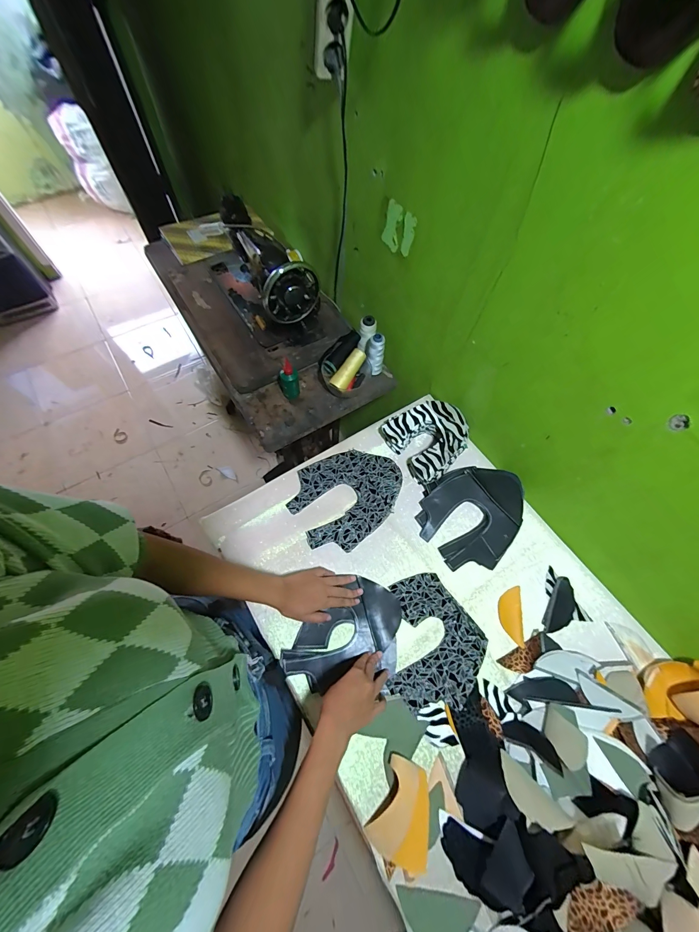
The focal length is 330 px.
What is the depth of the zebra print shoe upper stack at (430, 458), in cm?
74.6
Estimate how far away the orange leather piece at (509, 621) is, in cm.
62.6
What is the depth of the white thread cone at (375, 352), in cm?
82.0
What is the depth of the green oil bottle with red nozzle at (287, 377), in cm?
79.4
